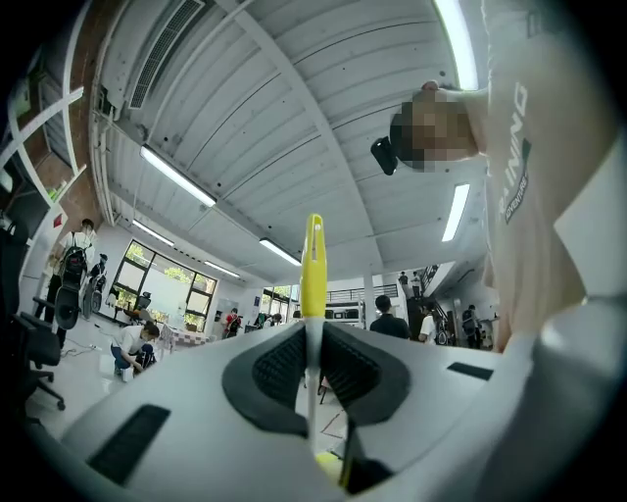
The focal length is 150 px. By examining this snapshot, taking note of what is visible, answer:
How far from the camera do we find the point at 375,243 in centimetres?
266.9

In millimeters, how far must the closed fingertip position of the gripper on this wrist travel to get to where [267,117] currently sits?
1820

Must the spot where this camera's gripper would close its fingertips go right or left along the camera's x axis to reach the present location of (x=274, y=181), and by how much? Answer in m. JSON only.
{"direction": "left", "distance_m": 0.521}

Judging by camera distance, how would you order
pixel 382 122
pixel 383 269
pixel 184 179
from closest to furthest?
pixel 382 122, pixel 184 179, pixel 383 269

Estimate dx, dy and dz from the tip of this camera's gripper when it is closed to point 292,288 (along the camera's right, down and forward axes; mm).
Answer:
(-812, 1568, 5800)

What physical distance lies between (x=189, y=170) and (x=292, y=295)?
5230 mm

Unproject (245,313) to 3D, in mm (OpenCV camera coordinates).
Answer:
(-2741, 2640, 5514)

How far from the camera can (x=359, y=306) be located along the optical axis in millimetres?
3135

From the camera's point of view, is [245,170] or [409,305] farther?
[409,305]

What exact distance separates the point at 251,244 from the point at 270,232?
0.738 meters

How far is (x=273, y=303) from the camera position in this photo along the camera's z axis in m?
5.602

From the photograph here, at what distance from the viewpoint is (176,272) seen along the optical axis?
13.083 ft

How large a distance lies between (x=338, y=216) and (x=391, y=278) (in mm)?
6601

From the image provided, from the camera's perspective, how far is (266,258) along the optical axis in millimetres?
3876

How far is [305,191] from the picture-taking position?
2.029 metres

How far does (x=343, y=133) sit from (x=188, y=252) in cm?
523.0

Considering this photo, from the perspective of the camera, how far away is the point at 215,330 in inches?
182.14

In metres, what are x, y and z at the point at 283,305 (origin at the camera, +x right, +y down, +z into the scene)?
(-1.149, 2.275, 5.708)

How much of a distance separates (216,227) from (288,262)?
1998mm

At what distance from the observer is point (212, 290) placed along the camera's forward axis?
505.1cm

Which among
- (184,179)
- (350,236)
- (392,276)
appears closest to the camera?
(184,179)

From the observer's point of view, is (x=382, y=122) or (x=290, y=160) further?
(x=290, y=160)

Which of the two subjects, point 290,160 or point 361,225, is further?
point 361,225

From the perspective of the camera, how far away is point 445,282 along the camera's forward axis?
4.251 metres

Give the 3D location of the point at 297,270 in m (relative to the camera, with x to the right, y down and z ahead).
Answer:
(-0.446, 0.634, 4.431)

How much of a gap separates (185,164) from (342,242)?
307.7 cm

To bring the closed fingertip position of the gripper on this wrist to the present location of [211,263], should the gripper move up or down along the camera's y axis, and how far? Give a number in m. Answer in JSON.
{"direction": "down", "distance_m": 0.361}
